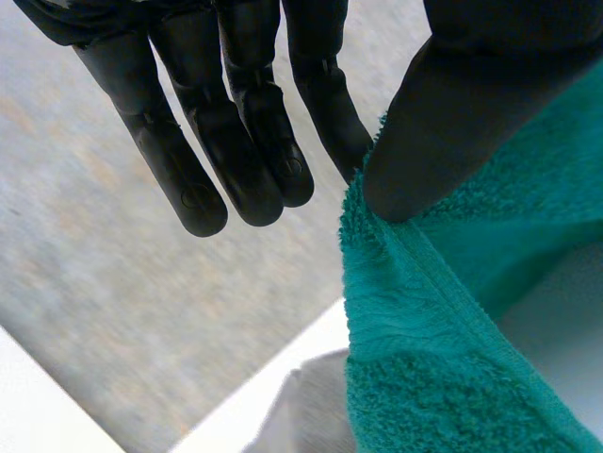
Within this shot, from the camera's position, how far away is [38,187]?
1.928ft

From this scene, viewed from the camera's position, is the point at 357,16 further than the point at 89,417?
Yes

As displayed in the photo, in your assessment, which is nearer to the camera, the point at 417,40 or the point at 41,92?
the point at 41,92

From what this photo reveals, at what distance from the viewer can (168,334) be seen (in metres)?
0.64

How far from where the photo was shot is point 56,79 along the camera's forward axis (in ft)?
1.94

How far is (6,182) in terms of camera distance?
57.7 centimetres

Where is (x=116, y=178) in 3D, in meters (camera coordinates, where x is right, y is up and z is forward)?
(-0.312, 0.085, 0.617)

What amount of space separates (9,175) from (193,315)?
0.37m

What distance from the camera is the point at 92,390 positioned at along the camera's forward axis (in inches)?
24.08

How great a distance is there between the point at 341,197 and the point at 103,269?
1.444ft

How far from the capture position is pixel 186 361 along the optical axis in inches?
25.56

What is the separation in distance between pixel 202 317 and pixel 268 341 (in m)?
0.13

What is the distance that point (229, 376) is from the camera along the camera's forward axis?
2.193 feet

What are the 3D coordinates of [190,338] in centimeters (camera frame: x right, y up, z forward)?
(-19.7, -19.2, 65.1)

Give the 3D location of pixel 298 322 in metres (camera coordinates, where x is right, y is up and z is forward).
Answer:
(-0.008, -0.175, 0.701)

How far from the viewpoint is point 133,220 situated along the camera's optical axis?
625 millimetres

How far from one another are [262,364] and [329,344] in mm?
162

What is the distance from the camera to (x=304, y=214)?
27.63 inches

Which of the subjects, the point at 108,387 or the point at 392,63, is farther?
the point at 392,63

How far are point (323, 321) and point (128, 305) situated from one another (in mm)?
341

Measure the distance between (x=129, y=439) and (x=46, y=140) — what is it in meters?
0.52
